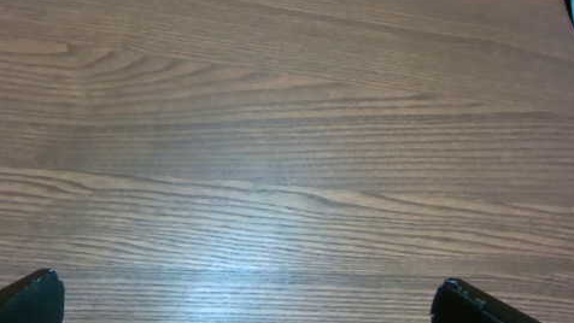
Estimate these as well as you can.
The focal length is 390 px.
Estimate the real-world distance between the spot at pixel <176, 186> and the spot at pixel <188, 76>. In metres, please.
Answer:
Roughly 0.110 metres in a straight line.
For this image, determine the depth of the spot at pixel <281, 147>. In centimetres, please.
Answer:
Roughly 35.7 centimetres from the viewpoint.
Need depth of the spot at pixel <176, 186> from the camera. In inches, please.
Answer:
Close to 12.3 inches.
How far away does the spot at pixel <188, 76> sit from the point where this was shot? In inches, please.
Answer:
14.1 inches from the camera.
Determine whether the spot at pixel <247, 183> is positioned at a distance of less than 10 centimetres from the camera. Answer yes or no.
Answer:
no
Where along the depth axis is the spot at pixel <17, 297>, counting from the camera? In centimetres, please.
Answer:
It's 7.3 centimetres away.
